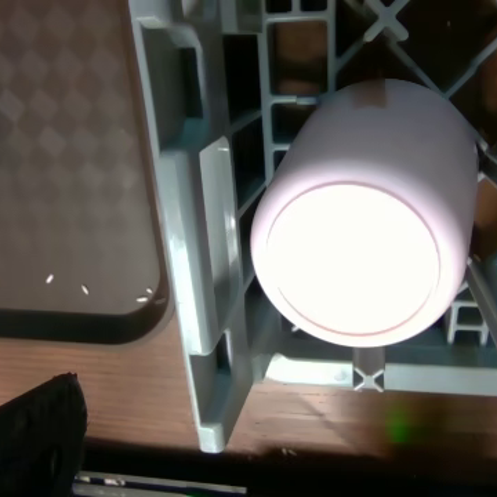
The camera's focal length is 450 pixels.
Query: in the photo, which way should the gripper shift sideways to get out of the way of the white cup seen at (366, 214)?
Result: left
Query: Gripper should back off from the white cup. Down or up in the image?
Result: down
